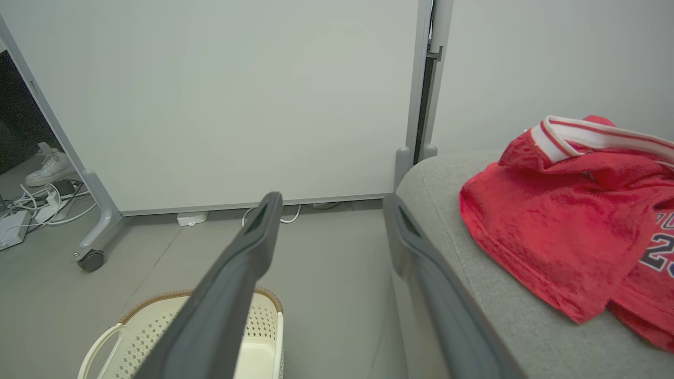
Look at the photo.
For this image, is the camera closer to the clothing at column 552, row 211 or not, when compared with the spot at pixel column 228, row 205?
Yes
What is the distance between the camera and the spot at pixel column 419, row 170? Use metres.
About 0.46 metres.
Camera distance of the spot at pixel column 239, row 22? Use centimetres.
Around 56 centimetres.
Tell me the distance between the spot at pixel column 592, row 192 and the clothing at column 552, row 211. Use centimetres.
Around 4 centimetres, point to point.
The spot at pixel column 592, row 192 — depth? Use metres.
The spot at pixel column 592, row 192 sits about 0.23 metres away.
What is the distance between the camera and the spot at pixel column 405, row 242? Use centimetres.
Depth: 8 centimetres.
